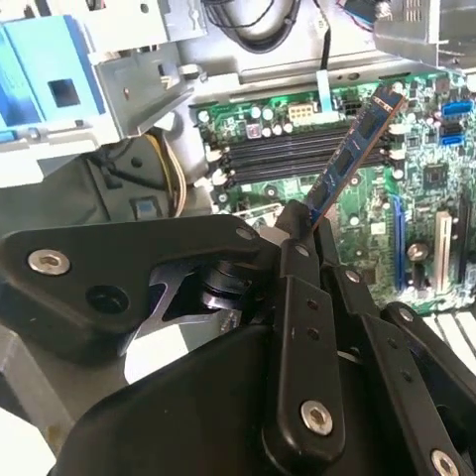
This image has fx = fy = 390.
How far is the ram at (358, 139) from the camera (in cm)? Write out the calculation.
True size ≈ 5.2 cm
Endpoints: (308, 208), (394, 92)
Apparent size = sqrt((394 - 308)^2 + (208 - 92)^2) = 144 px
Distance from the camera = focal length * true size / apparent size = 390 * 5.2 / 144 = 14.1 cm
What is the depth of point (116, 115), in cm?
18.3
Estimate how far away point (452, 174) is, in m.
0.35
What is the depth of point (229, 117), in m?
0.32
